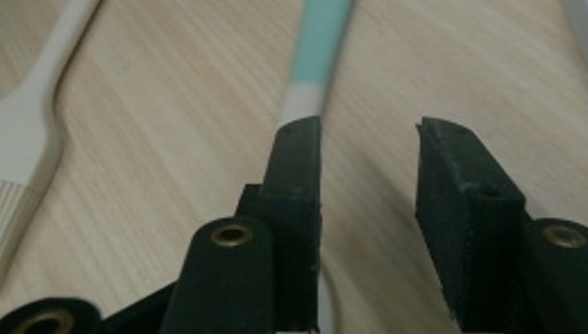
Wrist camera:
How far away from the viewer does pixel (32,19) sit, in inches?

Maybe 6.6 in.

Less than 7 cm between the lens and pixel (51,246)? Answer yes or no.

no

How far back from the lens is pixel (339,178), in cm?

Somewhere near 12.6 cm.

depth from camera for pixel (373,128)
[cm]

Roughly 12.9 cm from the viewpoint.

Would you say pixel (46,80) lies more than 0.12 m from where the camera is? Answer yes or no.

yes

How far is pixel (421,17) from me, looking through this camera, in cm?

It's 13.7 cm away.

